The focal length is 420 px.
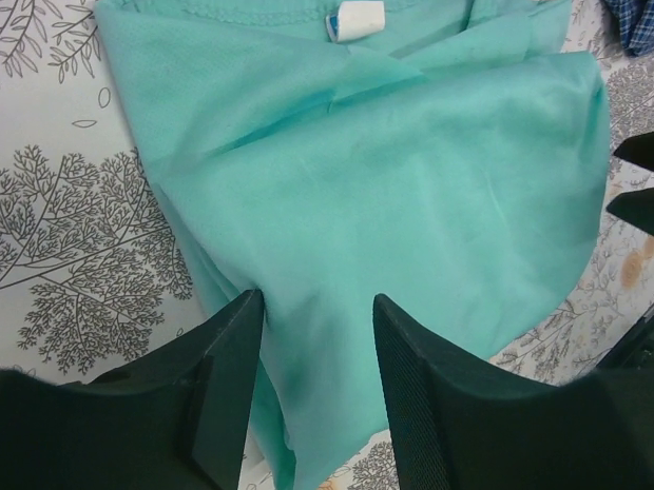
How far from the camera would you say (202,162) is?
6.17 inches

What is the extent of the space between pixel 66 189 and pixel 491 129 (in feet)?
0.624

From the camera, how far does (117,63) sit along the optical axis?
5.80 inches

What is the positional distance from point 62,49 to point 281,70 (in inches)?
3.10

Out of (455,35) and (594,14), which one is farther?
(594,14)

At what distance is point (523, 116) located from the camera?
0.687 ft

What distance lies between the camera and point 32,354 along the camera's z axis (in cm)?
15.3

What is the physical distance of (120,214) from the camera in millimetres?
162

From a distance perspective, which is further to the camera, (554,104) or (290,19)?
(554,104)

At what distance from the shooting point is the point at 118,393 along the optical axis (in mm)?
48

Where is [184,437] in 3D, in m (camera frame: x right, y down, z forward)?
(-0.023, 0.032, 0.066)

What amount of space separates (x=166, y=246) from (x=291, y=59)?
93 mm

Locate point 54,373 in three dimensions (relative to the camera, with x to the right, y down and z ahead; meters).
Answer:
(-0.107, 0.050, 0.157)

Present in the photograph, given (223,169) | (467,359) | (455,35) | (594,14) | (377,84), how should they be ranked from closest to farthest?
(467,359), (223,169), (377,84), (455,35), (594,14)

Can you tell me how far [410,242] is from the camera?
0.198 meters

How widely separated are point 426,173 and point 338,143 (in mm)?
51

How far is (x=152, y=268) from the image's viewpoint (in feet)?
0.562

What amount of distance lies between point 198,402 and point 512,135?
0.202 m

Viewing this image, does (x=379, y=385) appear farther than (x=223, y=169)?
Yes

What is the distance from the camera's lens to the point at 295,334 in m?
0.165

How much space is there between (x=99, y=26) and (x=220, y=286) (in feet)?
0.343

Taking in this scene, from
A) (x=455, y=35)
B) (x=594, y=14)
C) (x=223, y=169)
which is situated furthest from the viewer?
(x=594, y=14)

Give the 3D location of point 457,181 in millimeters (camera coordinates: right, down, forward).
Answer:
(65, -32, 209)
